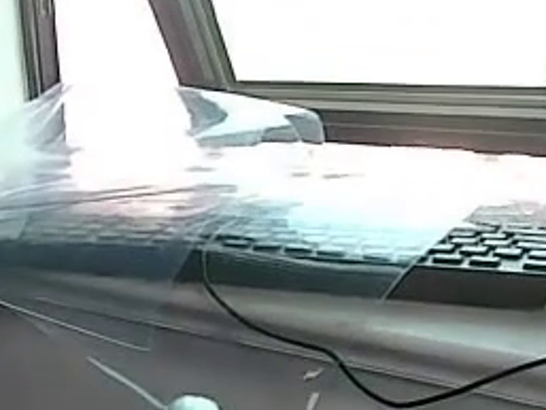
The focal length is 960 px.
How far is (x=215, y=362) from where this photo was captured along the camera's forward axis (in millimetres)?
682

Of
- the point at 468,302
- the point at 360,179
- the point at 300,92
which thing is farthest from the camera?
the point at 300,92

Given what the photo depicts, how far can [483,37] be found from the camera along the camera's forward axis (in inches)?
41.94

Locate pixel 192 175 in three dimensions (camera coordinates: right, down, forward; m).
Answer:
(-0.073, -0.027, 0.872)

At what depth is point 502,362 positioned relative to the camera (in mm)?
557

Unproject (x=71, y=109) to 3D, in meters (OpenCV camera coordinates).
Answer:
(-0.217, -0.102, 1.040)

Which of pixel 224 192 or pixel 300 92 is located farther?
pixel 300 92

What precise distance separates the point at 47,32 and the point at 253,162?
29.8 cm

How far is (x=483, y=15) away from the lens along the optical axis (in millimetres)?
1057

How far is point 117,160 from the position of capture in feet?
3.007

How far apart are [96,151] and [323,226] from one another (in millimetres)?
337

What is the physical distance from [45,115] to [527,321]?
2.003 ft

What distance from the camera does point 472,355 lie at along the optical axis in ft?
1.859

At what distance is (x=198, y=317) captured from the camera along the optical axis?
0.670 m

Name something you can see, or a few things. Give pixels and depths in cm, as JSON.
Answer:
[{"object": "plastic sheet", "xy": [90, 171], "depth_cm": 87.9}]

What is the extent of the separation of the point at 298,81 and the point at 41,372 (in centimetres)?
55.4

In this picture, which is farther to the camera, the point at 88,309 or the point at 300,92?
the point at 300,92

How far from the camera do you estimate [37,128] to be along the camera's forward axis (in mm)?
1008
